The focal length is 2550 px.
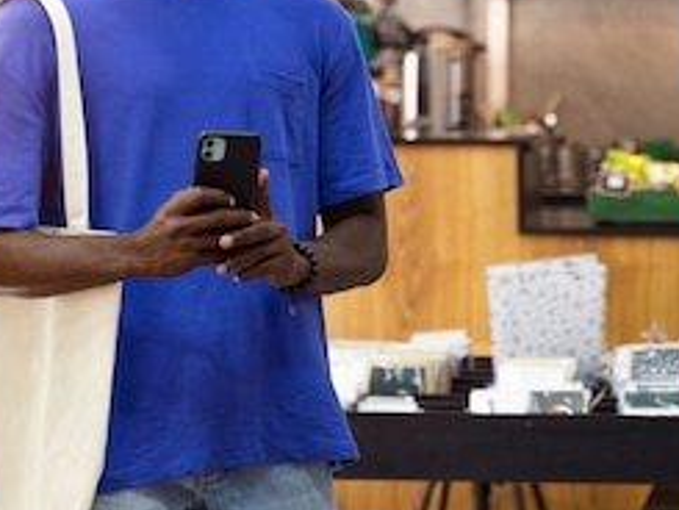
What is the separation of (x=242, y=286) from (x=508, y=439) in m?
1.88

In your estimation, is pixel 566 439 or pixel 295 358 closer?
pixel 295 358

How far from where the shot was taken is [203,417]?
274 cm

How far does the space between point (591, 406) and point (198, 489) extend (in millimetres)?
2044

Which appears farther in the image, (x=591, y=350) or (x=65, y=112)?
(x=591, y=350)

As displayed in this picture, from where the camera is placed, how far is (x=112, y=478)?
2725 millimetres

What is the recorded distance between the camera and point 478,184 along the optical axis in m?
6.38

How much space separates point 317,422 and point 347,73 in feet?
1.39

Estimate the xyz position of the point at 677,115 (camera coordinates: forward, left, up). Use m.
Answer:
(8.31, -1.11, 0.46)

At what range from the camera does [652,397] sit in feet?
15.0

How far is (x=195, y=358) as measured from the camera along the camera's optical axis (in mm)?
2763

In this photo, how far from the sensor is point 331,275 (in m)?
2.86

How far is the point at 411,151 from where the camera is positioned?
6.36 meters

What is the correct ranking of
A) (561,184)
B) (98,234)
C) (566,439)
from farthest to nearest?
(561,184), (566,439), (98,234)

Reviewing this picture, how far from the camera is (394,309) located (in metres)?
6.44

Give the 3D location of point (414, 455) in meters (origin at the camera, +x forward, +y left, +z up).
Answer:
(4.66, -0.14, -0.37)

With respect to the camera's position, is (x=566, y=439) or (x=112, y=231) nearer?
(x=112, y=231)

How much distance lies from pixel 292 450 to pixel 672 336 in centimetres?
362

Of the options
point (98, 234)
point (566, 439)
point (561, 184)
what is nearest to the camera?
point (98, 234)

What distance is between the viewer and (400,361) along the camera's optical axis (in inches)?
192

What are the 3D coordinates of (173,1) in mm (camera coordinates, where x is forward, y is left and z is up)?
(2809, 184, 280)

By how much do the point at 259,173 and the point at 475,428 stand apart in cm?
194

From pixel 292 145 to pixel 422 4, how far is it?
5.61 m
